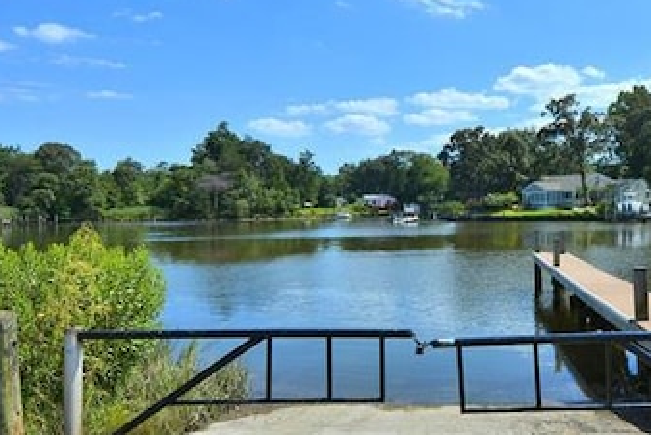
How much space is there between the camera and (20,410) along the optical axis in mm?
5727

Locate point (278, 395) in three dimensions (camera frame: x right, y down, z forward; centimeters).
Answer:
(-66, 262, 1145)

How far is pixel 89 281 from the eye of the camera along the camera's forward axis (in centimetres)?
756

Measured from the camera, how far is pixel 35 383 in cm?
673

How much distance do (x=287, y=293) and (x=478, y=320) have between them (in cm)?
843

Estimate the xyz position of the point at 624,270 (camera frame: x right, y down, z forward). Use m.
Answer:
(10.83, 1.93, 26.47)

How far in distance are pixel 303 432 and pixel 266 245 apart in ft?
149

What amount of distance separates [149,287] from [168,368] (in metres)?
1.00

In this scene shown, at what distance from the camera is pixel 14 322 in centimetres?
566

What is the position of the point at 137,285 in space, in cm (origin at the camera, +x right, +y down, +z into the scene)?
(-192, 72, 837)

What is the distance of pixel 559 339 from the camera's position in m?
5.29

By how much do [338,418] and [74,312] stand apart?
2667 millimetres

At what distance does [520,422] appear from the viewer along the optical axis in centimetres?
715

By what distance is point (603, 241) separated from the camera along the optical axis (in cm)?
4569

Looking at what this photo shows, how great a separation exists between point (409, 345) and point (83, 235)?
288 inches

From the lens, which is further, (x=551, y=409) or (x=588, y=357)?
(x=588, y=357)

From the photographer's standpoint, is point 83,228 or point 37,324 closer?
point 37,324

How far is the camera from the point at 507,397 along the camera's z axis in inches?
419

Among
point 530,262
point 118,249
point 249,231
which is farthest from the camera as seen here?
point 249,231

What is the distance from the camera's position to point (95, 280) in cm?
773

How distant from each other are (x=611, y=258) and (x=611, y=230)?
1179 inches

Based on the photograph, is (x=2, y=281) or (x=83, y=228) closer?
(x=2, y=281)

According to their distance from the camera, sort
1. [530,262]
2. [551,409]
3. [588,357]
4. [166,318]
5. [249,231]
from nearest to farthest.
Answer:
[551,409] < [588,357] < [166,318] < [530,262] < [249,231]
